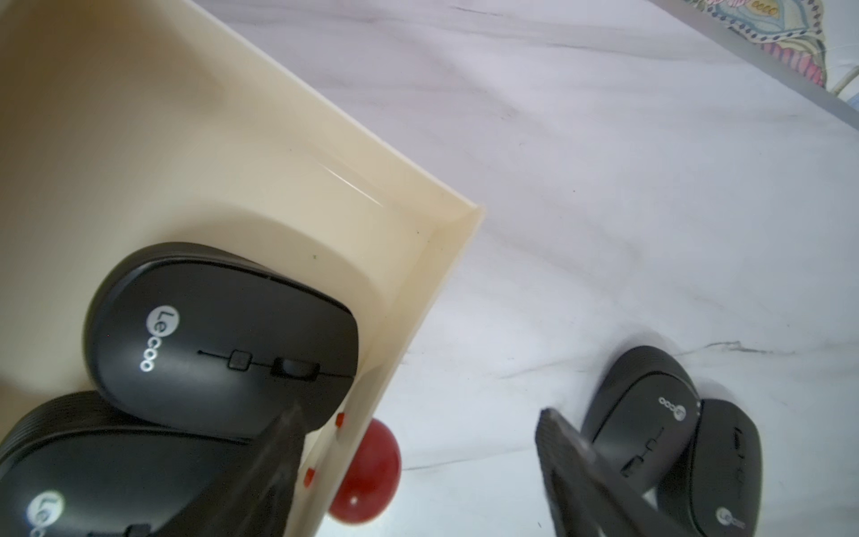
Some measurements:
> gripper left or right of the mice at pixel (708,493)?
left
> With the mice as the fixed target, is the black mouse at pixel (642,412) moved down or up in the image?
down
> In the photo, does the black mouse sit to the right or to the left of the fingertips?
right
